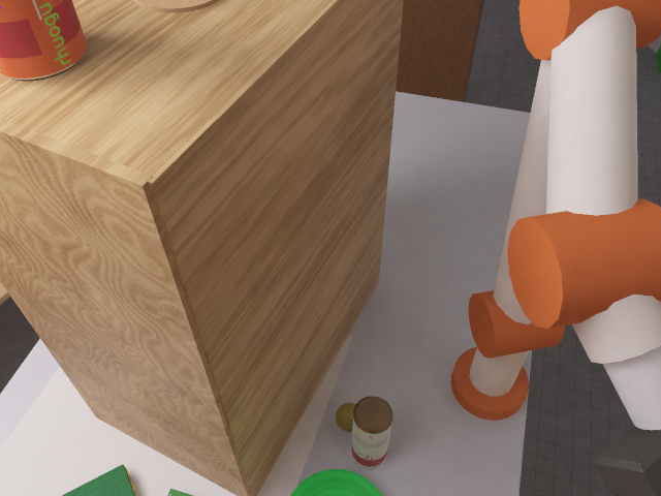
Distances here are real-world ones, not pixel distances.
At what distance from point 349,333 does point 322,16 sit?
0.617 meters

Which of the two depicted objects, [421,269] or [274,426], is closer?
[274,426]

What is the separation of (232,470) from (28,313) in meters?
0.318

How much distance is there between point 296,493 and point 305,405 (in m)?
0.133

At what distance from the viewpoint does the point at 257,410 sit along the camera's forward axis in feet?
2.360

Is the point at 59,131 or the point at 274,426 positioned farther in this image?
the point at 274,426

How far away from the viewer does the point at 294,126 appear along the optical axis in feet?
1.773

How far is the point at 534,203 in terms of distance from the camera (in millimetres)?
646

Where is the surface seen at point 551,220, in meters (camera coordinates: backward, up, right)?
(-0.445, 0.020, 0.165)

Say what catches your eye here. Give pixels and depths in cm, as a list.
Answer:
- can [371, 432]: 77.1 cm
- ball [345, 416]: 88.1 cm

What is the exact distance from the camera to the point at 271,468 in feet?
2.834

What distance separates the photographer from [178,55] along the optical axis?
475mm

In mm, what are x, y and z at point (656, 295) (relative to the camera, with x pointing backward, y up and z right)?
(-441, -35, 240)

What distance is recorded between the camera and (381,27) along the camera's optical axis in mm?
656

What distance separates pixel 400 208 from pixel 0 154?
873 mm

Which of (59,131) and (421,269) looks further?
(421,269)

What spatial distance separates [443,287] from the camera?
108.6 cm

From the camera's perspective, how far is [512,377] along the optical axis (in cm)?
87.1
